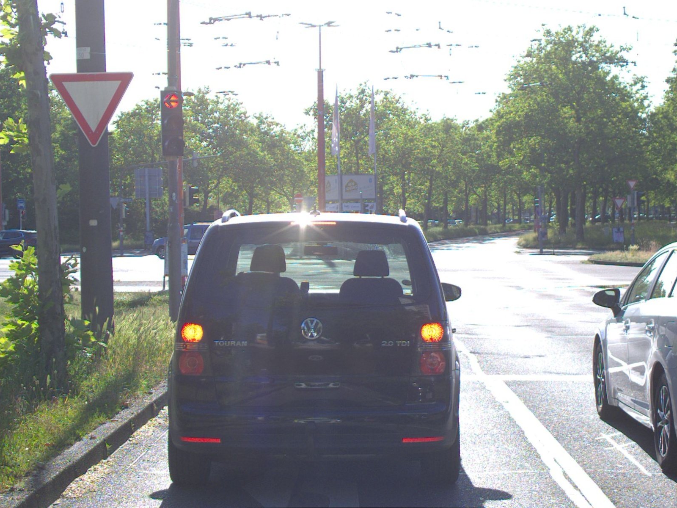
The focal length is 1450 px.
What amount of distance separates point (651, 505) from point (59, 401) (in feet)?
18.0

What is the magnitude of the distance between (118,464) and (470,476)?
2.29m

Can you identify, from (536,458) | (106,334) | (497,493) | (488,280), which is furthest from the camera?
(488,280)

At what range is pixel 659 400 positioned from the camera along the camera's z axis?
9377 millimetres

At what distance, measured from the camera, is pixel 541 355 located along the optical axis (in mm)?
18014

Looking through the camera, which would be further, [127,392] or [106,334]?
[106,334]

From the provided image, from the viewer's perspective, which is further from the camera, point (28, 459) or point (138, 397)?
point (138, 397)

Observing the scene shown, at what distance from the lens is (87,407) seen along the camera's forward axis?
11.0m

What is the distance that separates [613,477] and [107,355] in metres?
6.00

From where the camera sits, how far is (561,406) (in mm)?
12628

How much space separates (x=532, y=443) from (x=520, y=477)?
4.49 ft

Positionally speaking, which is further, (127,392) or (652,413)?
(127,392)

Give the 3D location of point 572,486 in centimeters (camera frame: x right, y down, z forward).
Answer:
(141, 140, 875)

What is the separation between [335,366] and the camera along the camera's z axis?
8016 mm

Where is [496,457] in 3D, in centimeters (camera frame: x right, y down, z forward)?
(107, 138, 985)

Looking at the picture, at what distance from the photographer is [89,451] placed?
9226 mm

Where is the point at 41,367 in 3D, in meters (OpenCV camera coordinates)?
(-2.43, 0.92, 11.86)

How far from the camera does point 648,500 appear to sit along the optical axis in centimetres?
817

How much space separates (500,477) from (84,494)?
8.37 ft

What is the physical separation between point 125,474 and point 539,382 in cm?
632

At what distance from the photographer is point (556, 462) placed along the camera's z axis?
9.51 m

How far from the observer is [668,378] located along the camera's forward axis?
9379 millimetres

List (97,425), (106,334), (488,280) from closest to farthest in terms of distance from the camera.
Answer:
(97,425) < (106,334) < (488,280)
